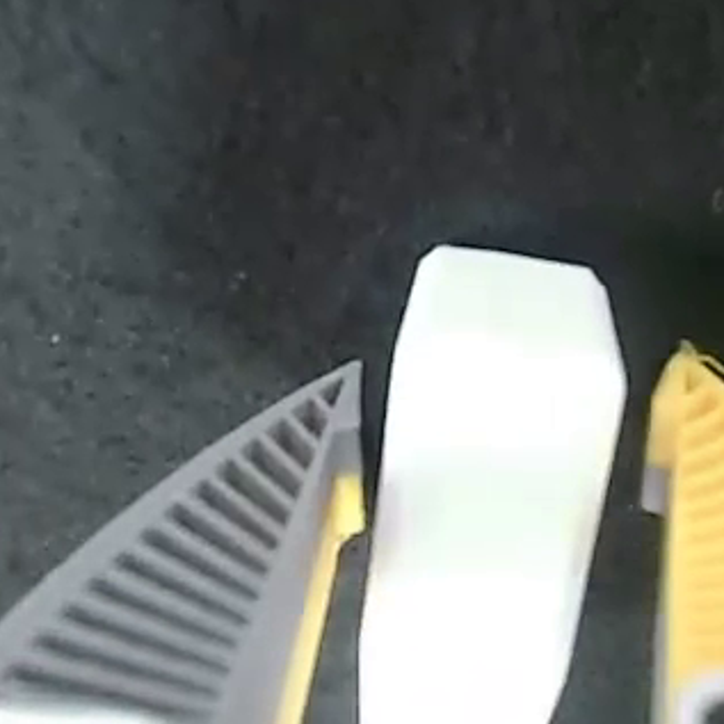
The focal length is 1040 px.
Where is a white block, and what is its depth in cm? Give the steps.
Location: (508, 384)
Edge pixels: (379, 497), (595, 533)
Apparent size = √((595 − 379)² + (533 − 497)²) = 219 px
True size ≈ 2.2 cm
Distance from the camera = focal length × true size / apparent size = 1040 × 2.2 / 219 = 10.4 cm
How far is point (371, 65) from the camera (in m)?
0.114
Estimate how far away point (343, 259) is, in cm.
12.1
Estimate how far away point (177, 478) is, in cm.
10.2
